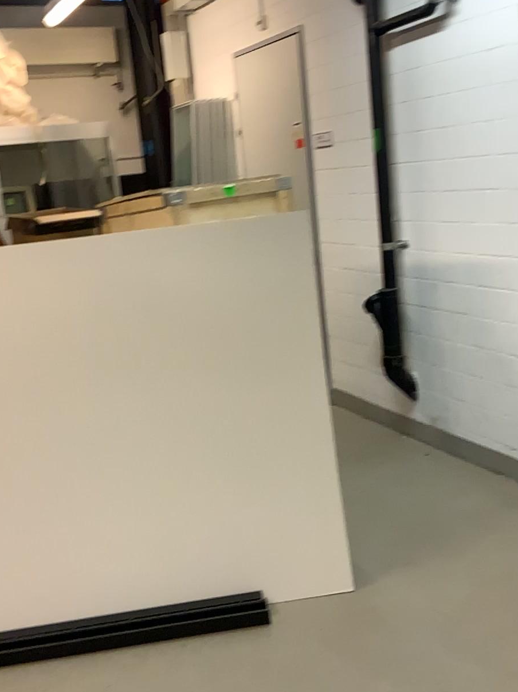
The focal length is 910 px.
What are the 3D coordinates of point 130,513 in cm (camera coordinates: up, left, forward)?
(-61, 47, 331)

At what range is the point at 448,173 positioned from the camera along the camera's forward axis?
431 cm

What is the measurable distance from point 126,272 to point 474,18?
1970 millimetres

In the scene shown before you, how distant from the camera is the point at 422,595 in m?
3.26

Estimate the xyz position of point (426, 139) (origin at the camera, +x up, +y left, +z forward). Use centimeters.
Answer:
(101, -82, 445)

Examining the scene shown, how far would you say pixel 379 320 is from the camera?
478cm

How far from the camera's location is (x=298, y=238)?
3277mm

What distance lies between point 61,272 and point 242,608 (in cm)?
134

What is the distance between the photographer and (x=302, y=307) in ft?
10.8

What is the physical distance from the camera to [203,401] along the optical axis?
332 cm

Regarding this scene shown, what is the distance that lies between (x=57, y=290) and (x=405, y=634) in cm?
167

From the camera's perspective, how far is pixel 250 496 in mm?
3346

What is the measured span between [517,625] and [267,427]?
1.06 m

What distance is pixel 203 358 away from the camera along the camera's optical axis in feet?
10.8

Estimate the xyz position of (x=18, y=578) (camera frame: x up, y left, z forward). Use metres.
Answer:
(-0.83, 0.86, 3.26)

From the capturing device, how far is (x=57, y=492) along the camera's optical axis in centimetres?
329
